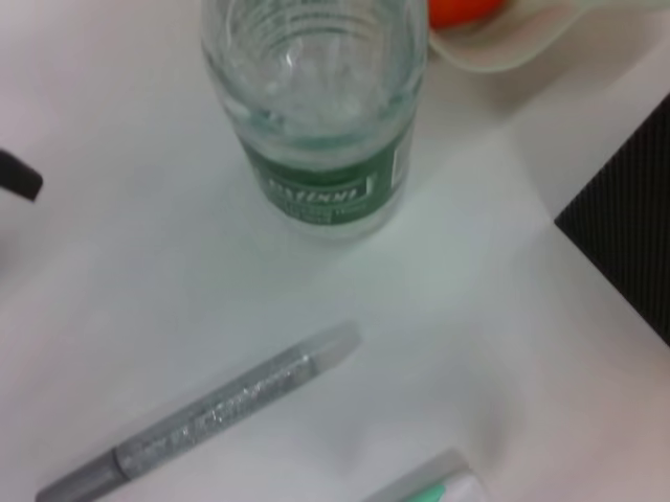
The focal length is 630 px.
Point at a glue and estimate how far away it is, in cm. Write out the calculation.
Pixel: (210, 419)
Endpoints: (189, 403), (208, 437)
Size in the image = sqrt((208 - 189)**2 + (437 - 403)**2) = 39 px
Real size ~ 1.4 cm
Distance from the camera = focal length * real size / size in the image = 630 * 1.4 / 39 = 22.6 cm
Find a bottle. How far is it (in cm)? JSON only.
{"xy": [315, 105], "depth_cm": 15.6}
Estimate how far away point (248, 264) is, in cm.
25.8
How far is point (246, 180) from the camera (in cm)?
26.8
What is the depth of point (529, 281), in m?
0.25
